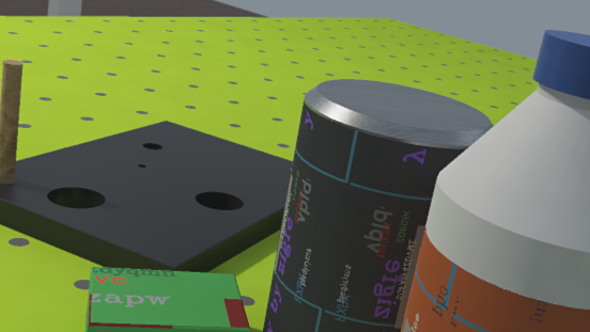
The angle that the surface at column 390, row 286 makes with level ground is 90 degrees.
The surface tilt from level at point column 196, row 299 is 0 degrees.
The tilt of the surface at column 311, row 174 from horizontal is 90 degrees.
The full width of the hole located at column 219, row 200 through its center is 1in.
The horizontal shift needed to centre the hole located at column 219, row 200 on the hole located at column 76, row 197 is 3in.
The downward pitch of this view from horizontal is 18 degrees.
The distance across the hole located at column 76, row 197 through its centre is 1in.
